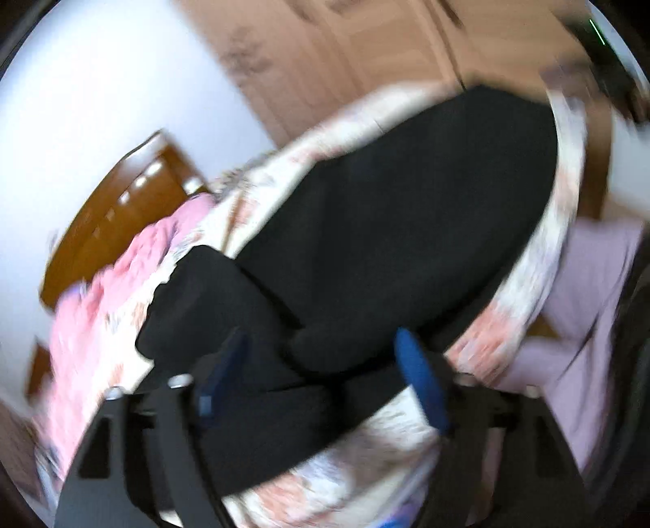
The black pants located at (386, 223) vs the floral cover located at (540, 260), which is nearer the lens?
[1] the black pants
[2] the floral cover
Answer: [2]
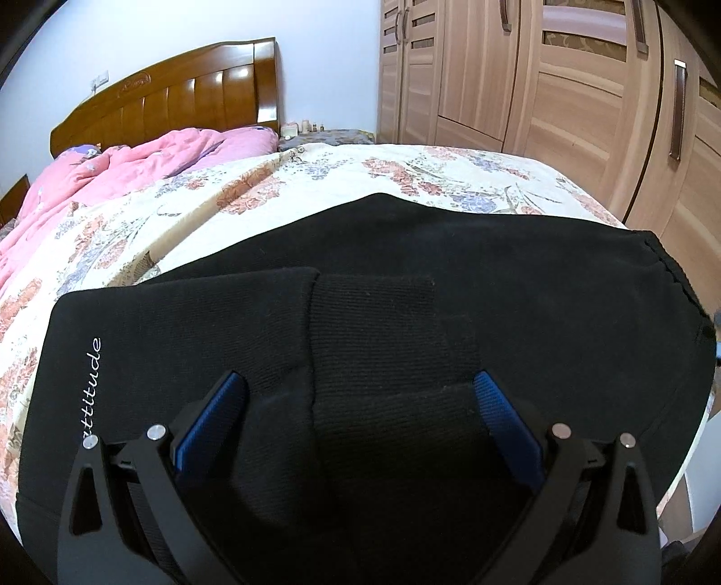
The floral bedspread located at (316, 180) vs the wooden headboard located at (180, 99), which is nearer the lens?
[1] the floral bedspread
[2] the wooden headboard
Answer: [1]
